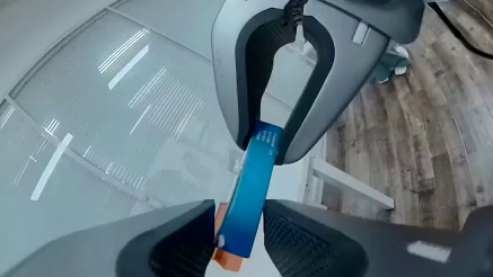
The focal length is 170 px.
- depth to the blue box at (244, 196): 9.7 centimeters.
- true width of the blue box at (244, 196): 1.9 centimeters.
